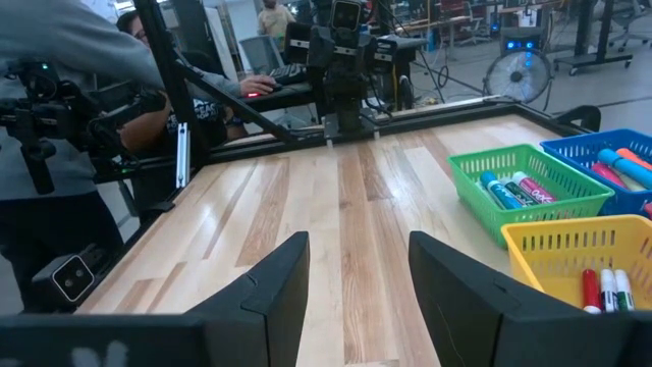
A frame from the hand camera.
proximity winner the spot at pixel column 608, row 32 vs the yellow bin at column 601, row 289	The yellow bin at column 601, row 289
farther target (the spot at pixel column 408, row 116, the spot at pixel column 258, row 253)	The spot at pixel column 408, row 116
the spot at pixel column 387, row 182 camera distance	0.54 metres
the spot at pixel column 615, row 103 distance from viewpoint	2.88 metres
Distance (the spot at pixel column 615, row 103, the yellow bin at column 601, row 289)	3.58 metres
the spot at pixel column 618, row 41 observed depth	3.98 metres
direct distance the spot at pixel column 618, row 41–the spot at pixel column 408, row 116	4.89 metres
camera range to the spot at pixel column 550, row 44	3.90 metres
